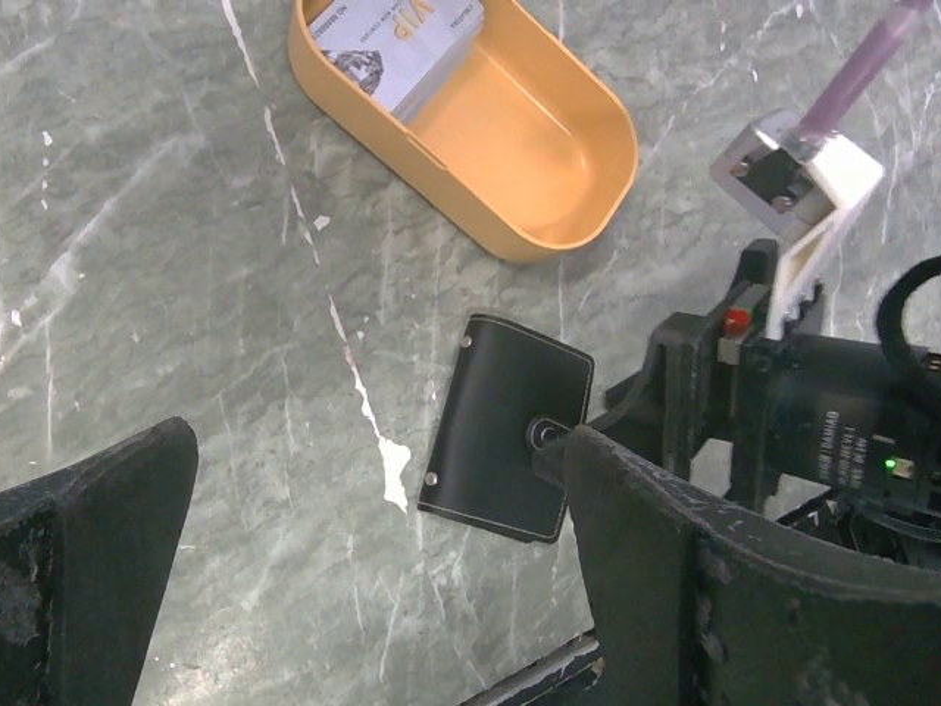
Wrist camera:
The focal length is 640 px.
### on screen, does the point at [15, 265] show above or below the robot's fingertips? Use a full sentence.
The point at [15, 265] appears above the robot's fingertips in the image.

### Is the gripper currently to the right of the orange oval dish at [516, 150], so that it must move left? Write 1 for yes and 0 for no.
0

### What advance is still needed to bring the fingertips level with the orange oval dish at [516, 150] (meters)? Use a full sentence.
Along where the gripper points, the separation between its tips and the orange oval dish at [516, 150] is 0.237 m.

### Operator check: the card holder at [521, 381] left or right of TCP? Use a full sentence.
To line up with the card holder at [521, 381], the gripper must shift right.

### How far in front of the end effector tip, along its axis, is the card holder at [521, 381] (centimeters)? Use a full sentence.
Only counting the approach direction, the card holder at [521, 381] is forward of the fingertip plane by 11.9 cm.

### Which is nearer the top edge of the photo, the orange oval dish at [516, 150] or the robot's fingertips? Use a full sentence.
The orange oval dish at [516, 150] is nearer the top of the photo than the robot's fingertips.

